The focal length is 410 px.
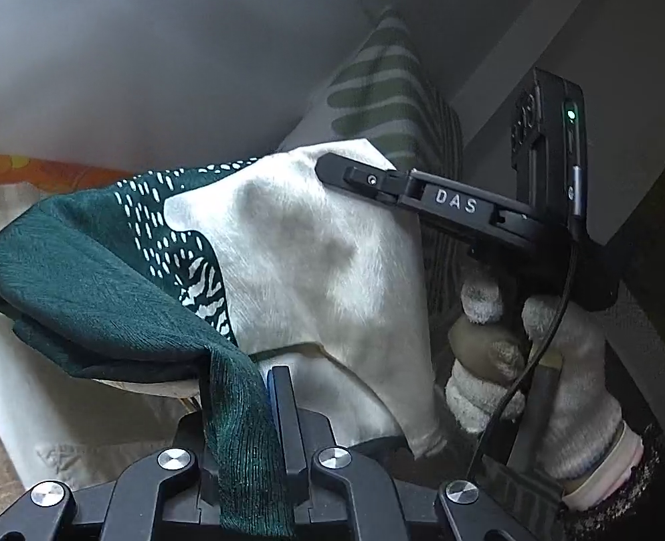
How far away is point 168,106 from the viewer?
419mm

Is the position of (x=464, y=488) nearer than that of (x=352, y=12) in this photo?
Yes

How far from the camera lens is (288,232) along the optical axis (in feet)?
0.52

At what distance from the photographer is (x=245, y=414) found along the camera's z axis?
0.294 feet

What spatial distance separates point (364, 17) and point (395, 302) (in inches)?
21.21

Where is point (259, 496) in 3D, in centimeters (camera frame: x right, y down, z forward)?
(-1.3, 4.5, 7.2)

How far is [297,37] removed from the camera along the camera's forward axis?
476 millimetres

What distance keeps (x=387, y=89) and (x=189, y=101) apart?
297 millimetres

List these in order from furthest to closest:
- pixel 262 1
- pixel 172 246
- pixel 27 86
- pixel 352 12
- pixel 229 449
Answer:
pixel 352 12, pixel 262 1, pixel 27 86, pixel 172 246, pixel 229 449

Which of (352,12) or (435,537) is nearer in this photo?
(435,537)

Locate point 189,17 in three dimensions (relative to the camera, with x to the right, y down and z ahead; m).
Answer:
(-0.135, -0.263, 0.349)

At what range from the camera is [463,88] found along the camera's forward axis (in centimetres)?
97.5

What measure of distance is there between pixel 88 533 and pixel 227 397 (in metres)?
0.05

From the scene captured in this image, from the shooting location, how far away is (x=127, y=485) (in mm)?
63

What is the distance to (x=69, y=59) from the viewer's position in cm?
28.3

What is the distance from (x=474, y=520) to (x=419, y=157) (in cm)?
60.3

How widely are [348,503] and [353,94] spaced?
0.59 meters

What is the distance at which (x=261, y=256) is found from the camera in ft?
0.51

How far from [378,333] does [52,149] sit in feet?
1.23

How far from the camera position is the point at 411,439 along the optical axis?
6.40 inches

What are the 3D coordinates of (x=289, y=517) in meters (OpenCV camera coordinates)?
(-0.006, 0.048, 0.069)

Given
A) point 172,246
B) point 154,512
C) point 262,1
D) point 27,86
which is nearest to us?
point 154,512
